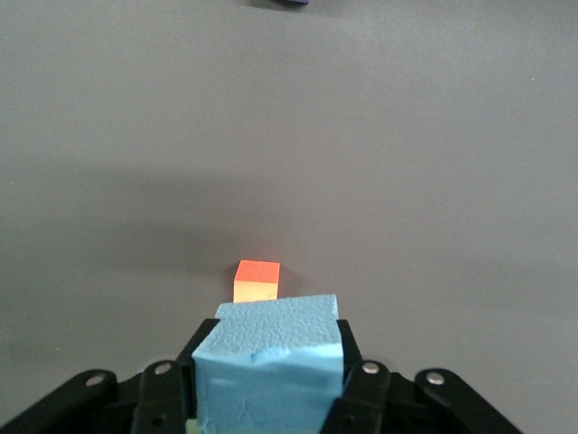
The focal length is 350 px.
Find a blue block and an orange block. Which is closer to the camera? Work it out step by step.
Blue block: at (271, 362), depth ~ 11.6 cm
Orange block: at (257, 280), depth ~ 48.8 cm
Compare the depths: 11.6 < 48.8
Closer: blue block
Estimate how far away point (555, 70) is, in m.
0.44
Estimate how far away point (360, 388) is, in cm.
10.4
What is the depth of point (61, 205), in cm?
51.3
